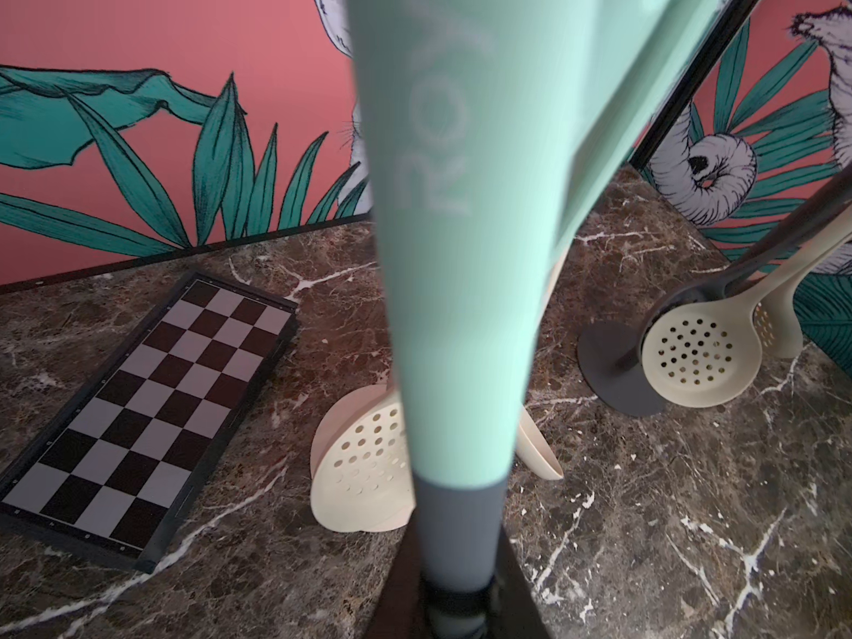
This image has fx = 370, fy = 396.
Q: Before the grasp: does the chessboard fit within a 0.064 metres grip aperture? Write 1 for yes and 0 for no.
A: 0
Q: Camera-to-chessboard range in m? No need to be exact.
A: roughly 0.29 metres
